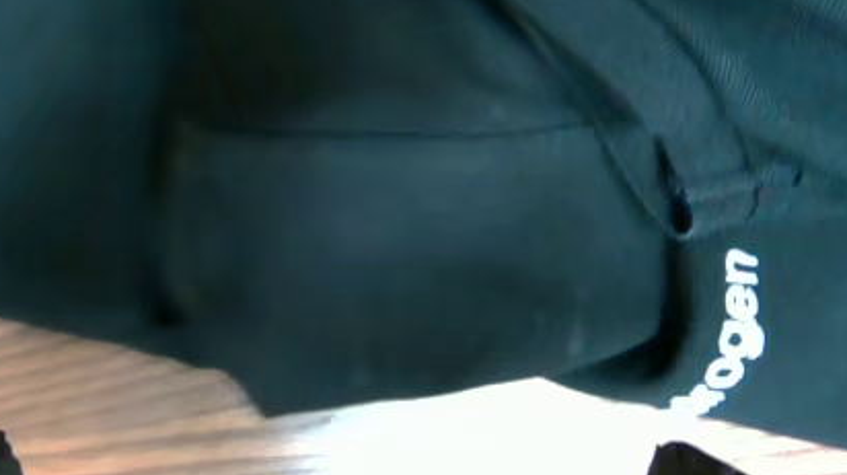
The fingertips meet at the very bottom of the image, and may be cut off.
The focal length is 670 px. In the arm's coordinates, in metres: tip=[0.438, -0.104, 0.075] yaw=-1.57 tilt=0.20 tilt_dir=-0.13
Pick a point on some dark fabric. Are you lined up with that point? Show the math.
Dark fabric: pixel (369, 128)
Spot straight below the gripper: (321, 277)
Offset right in the image: about 0.011 m
Offset up in the image: about 0.039 m
Image right, in the arm's axes = (cos(yaw), sin(yaw)) = (cos(-1.57), sin(-1.57)) = (0.001, -1.000)
Image up, in the arm's axes = (-sin(yaw), cos(yaw)) = (1.000, 0.001)
Move = offset right * image right + offset up * image up = 0.011 * (0.001, -1.000) + 0.039 * (1.000, 0.001) = (0.039, -0.011) m
New position = tip + move = (0.438, -0.104) + (0.039, -0.011) = (0.477, -0.115) m
Distance to move = sqrt(0.039^2 + (-0.011)^2) = 0.041 m
Lined up (within 0.02 m)? 0.041 >= 0.02, so no
